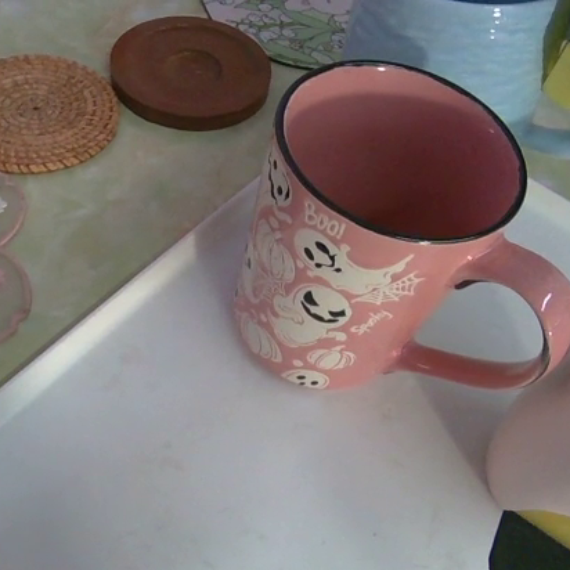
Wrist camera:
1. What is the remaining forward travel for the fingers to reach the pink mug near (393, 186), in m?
Looks like 0.169m.
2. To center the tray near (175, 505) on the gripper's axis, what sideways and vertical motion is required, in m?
Move 0.023m left and 0.103m down.
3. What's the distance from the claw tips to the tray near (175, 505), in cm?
About 14.2cm straight-line.
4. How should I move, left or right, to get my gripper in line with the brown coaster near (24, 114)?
Should be left.
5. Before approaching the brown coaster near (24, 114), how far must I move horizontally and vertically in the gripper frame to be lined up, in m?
Move 0.129m left and 0.027m up.
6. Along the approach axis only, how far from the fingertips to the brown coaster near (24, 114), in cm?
About 28.4cm.
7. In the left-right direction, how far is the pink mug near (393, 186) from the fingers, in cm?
About 7.0cm right.
